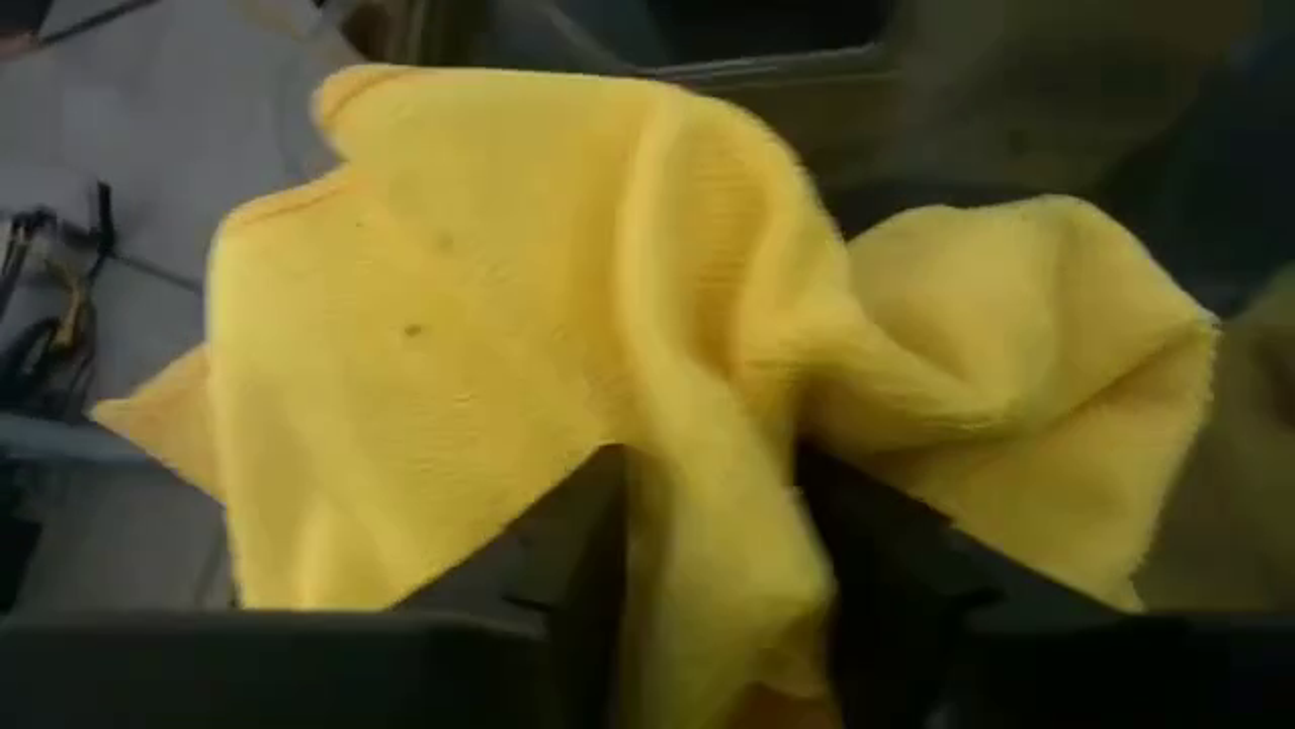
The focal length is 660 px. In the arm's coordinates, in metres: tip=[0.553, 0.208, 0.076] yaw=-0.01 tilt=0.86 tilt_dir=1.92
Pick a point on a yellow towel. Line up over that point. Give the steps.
Yellow towel: pixel (608, 304)
Going straight down, the gripper lands at: (713, 485)
Gap right in the picture ≈ -0.007 m
Gap up in the picture ≈ 0.023 m
Picture right, in the arm's axes = (cos(yaw), sin(yaw)) = (cos(-0.01), sin(-0.01)) = (1.000, -0.010)
Picture up, in the arm's axes = (-sin(yaw), cos(yaw)) = (0.010, 1.000)
Move = gap right · picture right + gap up · picture up = -0.007 · (1.000, -0.010) + 0.023 · (0.010, 1.000) = (-0.007, 0.023) m
Target = tip + move = (0.553, 0.208) + (-0.007, 0.023) = (0.546, 0.231) m
Distance to move = √((-0.007)² + 0.023²) = 0.024 m
Lined up already (within 0.02 m)? 0.024 ≥ 0.02, so no
